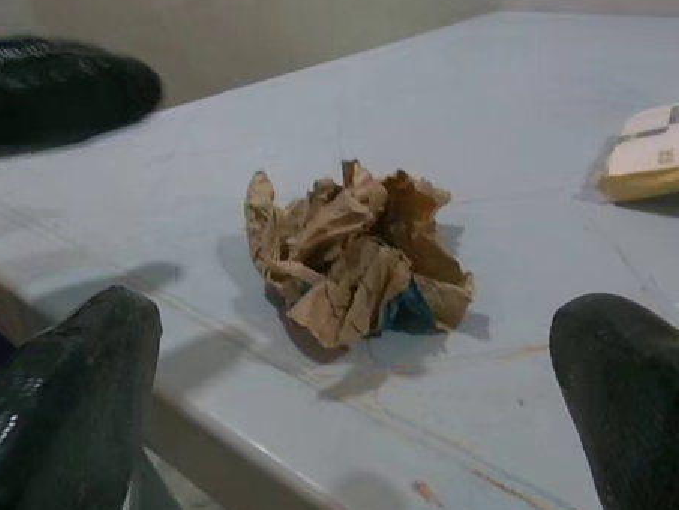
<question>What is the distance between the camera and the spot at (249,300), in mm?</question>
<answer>About 230 mm from the camera.</answer>
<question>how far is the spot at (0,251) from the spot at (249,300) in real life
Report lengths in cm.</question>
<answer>Around 13 cm.</answer>
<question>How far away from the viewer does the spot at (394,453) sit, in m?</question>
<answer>Estimated at 0.16 m.</answer>
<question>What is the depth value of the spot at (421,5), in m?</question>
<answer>Close to 0.90 m.</answer>
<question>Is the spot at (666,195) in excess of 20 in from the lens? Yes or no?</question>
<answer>No</answer>
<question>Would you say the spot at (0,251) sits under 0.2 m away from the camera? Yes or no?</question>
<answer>No</answer>
